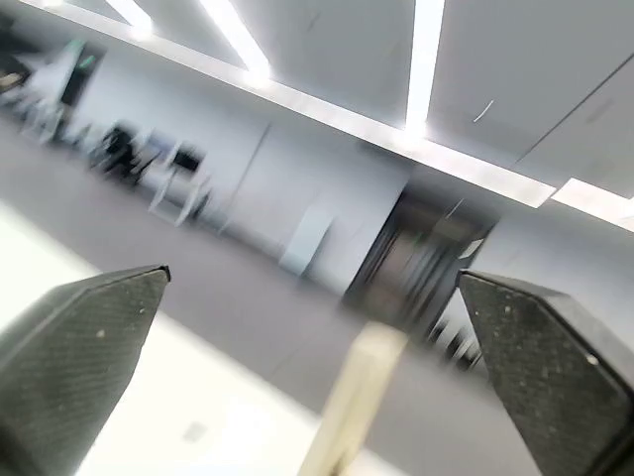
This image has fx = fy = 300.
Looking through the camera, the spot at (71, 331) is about 70 mm away.
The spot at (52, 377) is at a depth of 66 mm.
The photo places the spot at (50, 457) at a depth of 66 mm.
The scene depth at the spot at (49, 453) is 65 mm.
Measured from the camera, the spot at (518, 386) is 77 mm away.
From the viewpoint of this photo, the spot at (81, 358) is 72 mm away.
